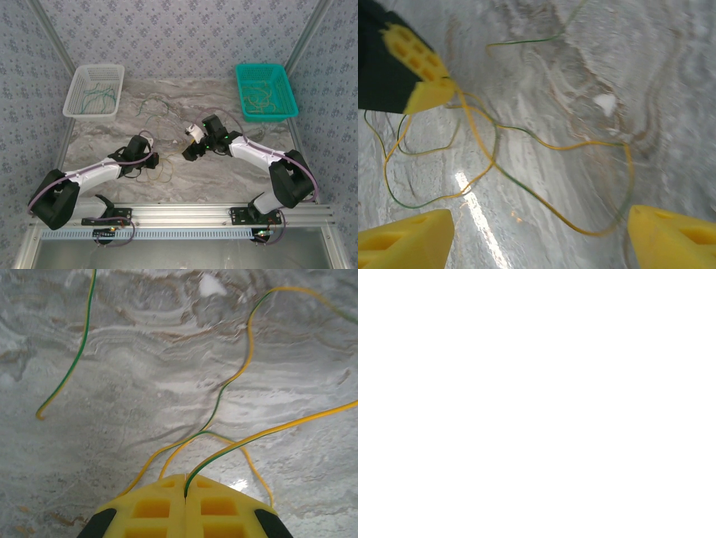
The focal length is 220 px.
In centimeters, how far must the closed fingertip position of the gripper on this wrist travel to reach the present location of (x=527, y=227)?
9.8

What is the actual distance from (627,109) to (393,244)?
18.1 cm

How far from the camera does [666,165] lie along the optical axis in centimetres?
16.8

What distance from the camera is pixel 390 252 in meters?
0.060

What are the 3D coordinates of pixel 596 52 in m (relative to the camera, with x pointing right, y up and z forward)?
(0.057, 0.080, 0.212)

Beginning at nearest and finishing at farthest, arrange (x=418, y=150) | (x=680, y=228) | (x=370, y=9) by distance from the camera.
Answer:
1. (x=680, y=228)
2. (x=370, y=9)
3. (x=418, y=150)

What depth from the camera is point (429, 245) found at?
0.076m

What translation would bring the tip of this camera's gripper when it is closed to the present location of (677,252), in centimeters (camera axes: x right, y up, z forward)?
(4.0, 0.1, -3.0)

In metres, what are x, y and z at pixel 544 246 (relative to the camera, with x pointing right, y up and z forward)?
(0.005, -0.089, 0.174)

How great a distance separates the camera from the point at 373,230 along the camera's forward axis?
2.87 inches

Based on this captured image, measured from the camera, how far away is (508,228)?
0.607 ft

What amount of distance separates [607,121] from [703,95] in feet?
0.258

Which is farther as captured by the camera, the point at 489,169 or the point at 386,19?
the point at 489,169

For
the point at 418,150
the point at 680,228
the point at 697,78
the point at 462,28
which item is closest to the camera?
the point at 680,228

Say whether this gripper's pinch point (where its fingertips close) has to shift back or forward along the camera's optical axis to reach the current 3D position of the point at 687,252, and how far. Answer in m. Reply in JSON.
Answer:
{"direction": "back", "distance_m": 0.034}

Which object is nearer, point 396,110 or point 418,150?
point 396,110

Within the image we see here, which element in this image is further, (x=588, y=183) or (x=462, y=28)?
(x=462, y=28)

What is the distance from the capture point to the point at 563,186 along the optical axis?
18.3 centimetres

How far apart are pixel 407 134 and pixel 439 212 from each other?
0.625 ft

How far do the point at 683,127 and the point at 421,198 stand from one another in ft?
0.799

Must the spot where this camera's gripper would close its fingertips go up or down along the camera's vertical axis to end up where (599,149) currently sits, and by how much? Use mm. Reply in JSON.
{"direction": "up", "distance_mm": 23}

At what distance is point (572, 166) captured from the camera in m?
0.186

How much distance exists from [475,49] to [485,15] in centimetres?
5.0

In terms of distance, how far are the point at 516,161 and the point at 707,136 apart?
15.6 centimetres

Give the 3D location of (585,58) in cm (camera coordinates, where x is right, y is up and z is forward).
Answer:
(4.7, 7.4, 21.3)

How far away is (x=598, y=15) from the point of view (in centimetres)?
22.3

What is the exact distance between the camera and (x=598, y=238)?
0.544 ft
